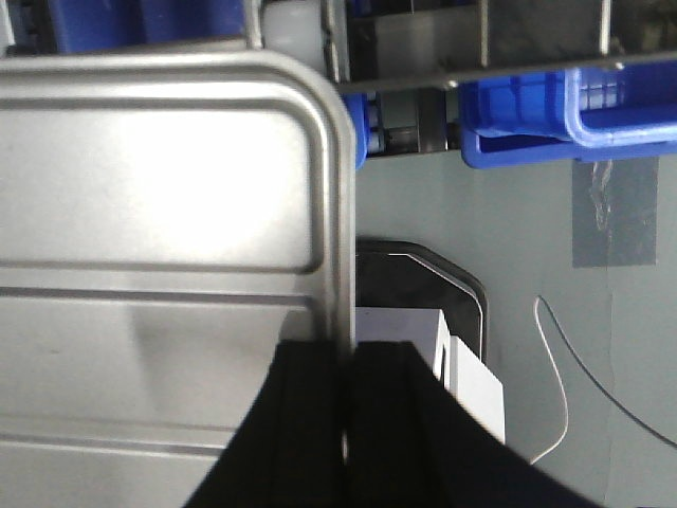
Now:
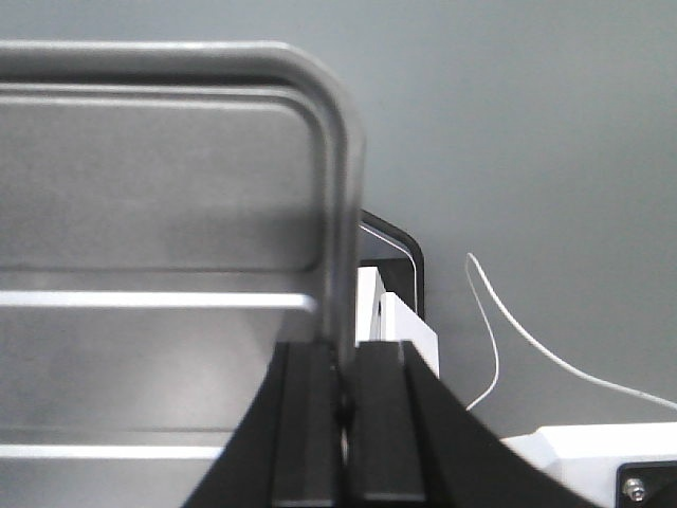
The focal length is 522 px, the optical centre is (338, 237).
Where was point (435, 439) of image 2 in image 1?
on the gripper
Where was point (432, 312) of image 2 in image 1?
[496, 360]
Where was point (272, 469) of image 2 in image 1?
on the gripper
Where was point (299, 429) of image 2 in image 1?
on the gripper
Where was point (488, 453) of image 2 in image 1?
on the gripper
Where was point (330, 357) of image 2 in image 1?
on the gripper
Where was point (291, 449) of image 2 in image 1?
on the gripper
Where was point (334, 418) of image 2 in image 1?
on the gripper
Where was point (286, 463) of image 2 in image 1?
on the gripper
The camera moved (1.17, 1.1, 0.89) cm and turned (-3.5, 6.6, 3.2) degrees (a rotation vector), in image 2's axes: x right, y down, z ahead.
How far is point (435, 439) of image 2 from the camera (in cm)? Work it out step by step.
Same point in image 1: it moves with the camera, so can't triangulate
Estimated depth ≈ 8.3 cm
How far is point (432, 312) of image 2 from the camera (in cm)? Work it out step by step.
Same point in image 1: (496, 360)
Lens distortion: small
With the camera's turn undone = (496, 360) rotated by (3.5, -6.6, -3.2) degrees = (436, 317)
Disparity in y = 317 − 312 = 5 px, too small to triangulate
Estimated depth ≈ 125.5 cm
